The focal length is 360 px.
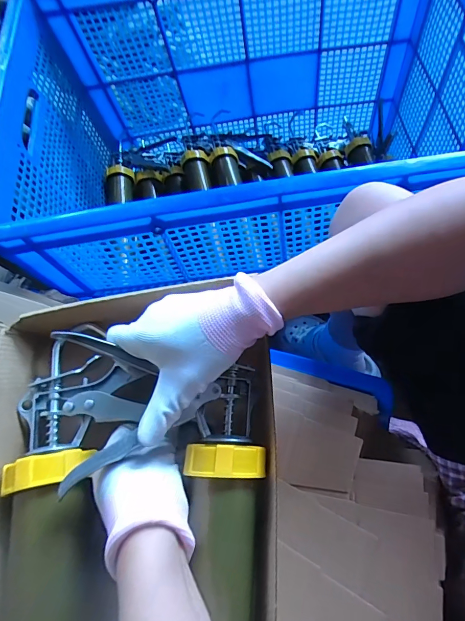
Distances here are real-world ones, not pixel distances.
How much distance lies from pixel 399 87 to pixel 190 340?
3.282ft

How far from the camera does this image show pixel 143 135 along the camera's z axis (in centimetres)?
100.7

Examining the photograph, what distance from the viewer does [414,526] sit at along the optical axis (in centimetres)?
29.7

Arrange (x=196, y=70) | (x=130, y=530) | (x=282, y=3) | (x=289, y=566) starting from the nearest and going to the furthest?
(x=130, y=530) < (x=289, y=566) < (x=282, y=3) < (x=196, y=70)

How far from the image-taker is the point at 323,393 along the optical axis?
0.362 m

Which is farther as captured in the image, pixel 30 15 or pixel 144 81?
pixel 144 81

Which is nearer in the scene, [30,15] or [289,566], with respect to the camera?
[289,566]

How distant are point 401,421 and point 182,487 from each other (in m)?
0.262

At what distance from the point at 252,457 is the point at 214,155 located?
0.753 meters

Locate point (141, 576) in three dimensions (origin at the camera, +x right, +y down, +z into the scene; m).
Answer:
(-0.051, 0.156, 0.225)

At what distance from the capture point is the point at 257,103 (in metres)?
0.974

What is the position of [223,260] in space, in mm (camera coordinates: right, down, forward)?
(-11, -82, 599)

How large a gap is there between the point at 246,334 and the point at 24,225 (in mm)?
346

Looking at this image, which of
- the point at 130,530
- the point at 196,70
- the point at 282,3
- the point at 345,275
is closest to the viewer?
the point at 130,530

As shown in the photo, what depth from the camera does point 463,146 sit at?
0.661m

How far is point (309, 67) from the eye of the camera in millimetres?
903

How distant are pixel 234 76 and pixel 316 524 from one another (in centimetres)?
96.6

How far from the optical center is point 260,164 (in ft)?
3.011

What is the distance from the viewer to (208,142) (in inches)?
35.73

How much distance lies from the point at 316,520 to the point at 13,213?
21.88 inches

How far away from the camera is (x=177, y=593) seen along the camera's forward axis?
22.6cm

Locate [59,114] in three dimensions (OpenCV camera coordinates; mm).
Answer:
(-327, -379, 751)
